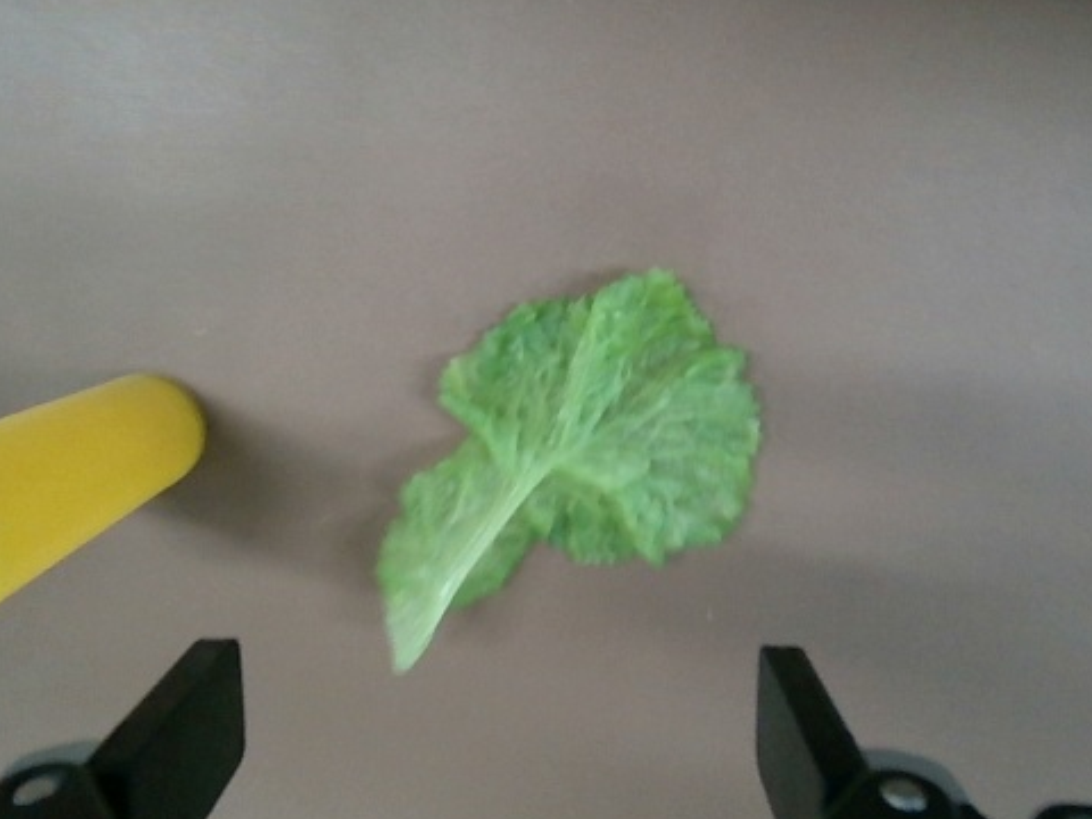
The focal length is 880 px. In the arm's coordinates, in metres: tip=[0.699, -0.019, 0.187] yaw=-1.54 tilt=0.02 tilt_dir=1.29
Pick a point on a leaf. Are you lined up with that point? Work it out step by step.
Leaf: pixel (578, 451)
Going straight down, the gripper lands at: (541, 455)
Gap right in the picture ≈ 0.014 m
Gap up in the picture ≈ 0.001 m
Picture right, in the arm's axes = (cos(yaw), sin(yaw)) = (cos(-1.54), sin(-1.54)) = (0.031, -1.000)
Picture up, in the arm's axes = (-sin(yaw), cos(yaw)) = (1.000, 0.031)
Move = gap right · picture right + gap up · picture up = 0.014 · (0.031, -1.000) + 0.001 · (1.000, 0.031) = (0.001, -0.014) m
Target = tip + move = (0.699, -0.019) + (0.001, -0.014) = (0.700, -0.033) m
Distance to move = √(0.001² + (-0.014)²) = 0.014 m
Lined up (within 0.02 m)? 0.014 < 0.02, so yes
